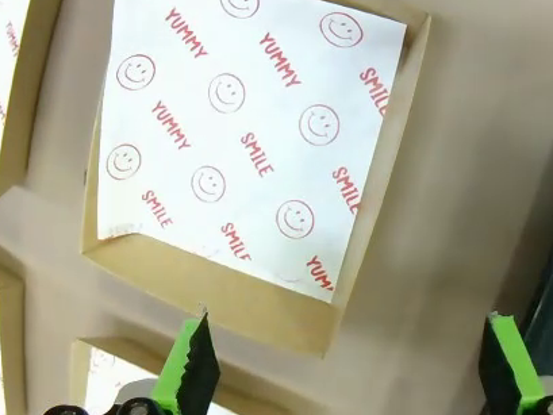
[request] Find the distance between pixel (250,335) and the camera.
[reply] 20.8 cm.
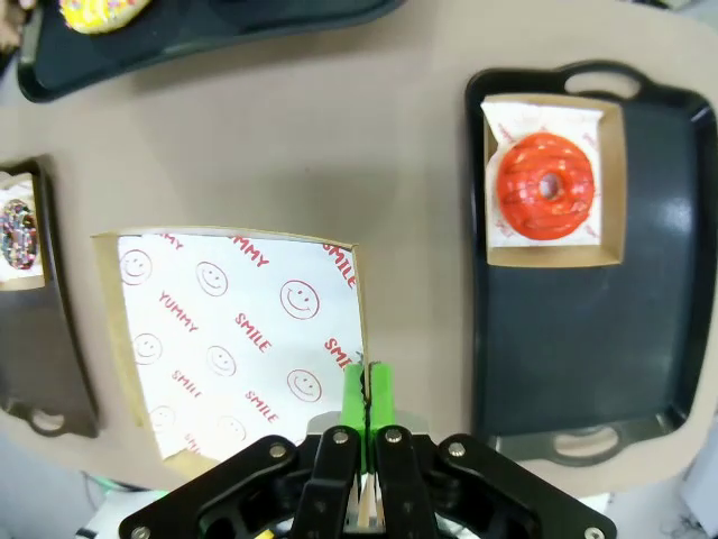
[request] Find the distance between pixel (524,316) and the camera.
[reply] 37.4 cm.
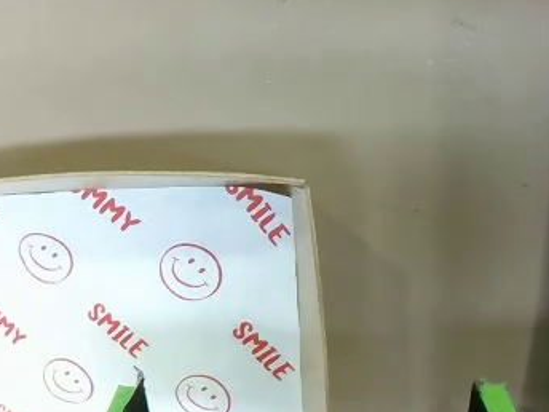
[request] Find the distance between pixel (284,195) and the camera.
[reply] 14.8 cm.
